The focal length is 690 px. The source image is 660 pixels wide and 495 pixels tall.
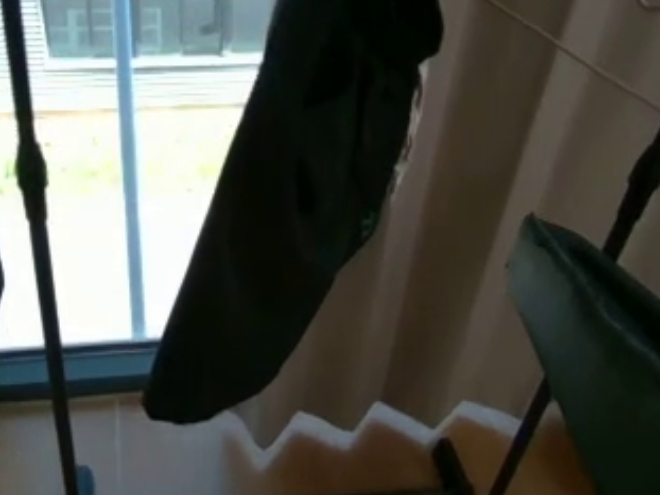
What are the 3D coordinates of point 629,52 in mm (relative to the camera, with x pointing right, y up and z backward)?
(439, 292, -1131)

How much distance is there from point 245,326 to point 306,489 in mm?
761

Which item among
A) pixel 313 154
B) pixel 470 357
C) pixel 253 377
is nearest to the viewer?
pixel 313 154

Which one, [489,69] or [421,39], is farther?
[489,69]

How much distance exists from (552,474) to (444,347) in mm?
369

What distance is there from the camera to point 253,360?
74.9 cm

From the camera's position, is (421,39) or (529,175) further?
(529,175)

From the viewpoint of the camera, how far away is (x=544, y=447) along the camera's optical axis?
1554mm

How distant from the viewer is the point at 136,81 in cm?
122.8

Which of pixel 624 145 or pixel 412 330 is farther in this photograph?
pixel 412 330

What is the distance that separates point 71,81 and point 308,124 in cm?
74.1

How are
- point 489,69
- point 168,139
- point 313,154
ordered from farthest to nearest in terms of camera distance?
1. point 168,139
2. point 489,69
3. point 313,154

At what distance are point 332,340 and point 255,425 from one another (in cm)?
24.7

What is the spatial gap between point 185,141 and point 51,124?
25.7 cm

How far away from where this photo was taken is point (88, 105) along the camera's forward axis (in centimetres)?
122.6

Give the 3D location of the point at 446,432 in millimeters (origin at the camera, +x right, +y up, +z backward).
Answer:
(245, -399, -1544)

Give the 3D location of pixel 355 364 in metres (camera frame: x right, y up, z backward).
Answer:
(0.046, -0.231, -1.392)

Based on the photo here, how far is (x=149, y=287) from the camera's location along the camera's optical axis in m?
1.56

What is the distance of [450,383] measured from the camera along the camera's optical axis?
152.1 cm

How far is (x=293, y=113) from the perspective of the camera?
594mm

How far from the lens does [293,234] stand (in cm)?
67.4

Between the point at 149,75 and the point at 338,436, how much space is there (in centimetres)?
82.6

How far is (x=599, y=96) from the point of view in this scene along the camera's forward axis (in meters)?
1.19
